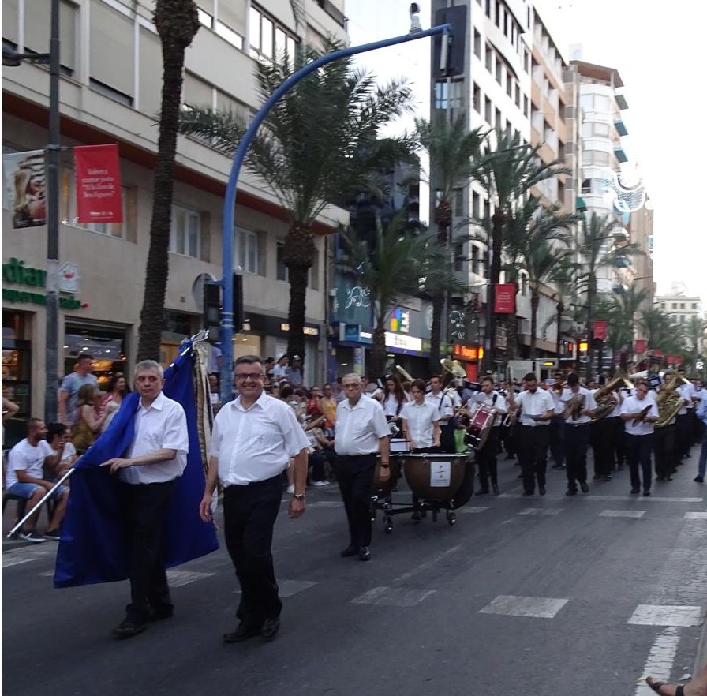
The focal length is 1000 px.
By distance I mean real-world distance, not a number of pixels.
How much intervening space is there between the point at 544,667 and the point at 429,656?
0.70 metres

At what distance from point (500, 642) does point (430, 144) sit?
1119 inches

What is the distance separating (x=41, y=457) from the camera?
1139 centimetres

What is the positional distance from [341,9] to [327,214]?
8.43 metres

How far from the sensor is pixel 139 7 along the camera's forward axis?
904 inches

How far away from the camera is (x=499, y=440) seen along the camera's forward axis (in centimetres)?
1803

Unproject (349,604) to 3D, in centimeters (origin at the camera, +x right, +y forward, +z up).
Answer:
(-3, 760, -196)

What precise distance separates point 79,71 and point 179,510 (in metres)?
16.1

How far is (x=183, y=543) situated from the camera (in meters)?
7.19

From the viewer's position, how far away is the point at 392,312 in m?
41.6

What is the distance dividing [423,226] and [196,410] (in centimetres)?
3728

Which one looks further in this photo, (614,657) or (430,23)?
(430,23)

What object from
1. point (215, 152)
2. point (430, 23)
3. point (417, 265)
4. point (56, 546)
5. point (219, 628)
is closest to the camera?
point (219, 628)

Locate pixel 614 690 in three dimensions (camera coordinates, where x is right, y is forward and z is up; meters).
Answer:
(1.42, 5.41, -1.86)

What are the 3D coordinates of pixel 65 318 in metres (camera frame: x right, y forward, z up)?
(-6.18, 21.34, 0.63)

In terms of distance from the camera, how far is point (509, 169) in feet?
125

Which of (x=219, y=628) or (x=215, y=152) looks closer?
(x=219, y=628)

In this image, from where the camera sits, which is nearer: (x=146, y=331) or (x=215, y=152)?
(x=146, y=331)

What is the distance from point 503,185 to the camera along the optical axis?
125 ft

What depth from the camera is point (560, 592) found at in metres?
7.98

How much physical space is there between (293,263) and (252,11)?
9.61 m

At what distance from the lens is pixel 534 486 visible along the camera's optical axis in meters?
15.8

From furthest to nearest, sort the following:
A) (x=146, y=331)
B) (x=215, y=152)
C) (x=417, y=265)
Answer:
1. (x=417, y=265)
2. (x=215, y=152)
3. (x=146, y=331)
